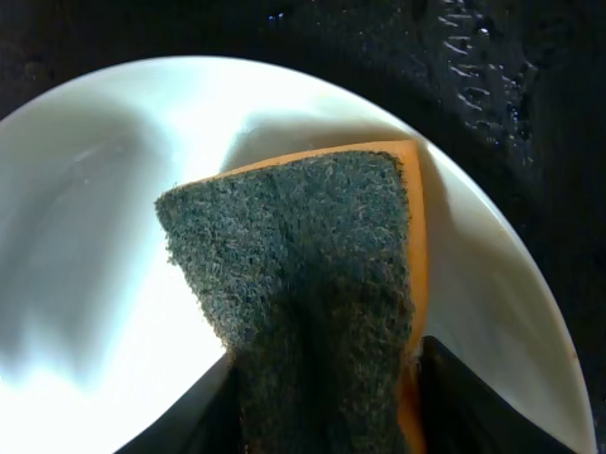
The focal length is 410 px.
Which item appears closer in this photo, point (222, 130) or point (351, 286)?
point (351, 286)

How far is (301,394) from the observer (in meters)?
0.081

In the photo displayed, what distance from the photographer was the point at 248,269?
0.085m

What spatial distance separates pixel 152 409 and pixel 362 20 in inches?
4.94

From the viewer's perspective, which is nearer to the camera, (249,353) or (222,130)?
(249,353)

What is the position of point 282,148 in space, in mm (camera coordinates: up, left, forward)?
(20, 5, 107)

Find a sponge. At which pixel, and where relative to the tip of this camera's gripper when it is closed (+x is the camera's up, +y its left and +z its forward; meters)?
(301,278), offset (0.024, 0.005, -0.012)

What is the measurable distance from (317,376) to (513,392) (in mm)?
52

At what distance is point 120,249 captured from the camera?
0.124 metres

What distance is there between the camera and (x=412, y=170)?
86mm

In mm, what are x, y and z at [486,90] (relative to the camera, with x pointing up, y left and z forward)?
(34, -46, 99)

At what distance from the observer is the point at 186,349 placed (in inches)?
4.74

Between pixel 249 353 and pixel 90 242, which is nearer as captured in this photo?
pixel 249 353

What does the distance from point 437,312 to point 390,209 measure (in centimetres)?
3.8

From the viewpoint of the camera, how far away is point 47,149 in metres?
0.120

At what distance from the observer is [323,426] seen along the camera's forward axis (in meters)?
0.079

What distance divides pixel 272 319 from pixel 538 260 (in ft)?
0.220

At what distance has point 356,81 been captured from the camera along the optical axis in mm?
107
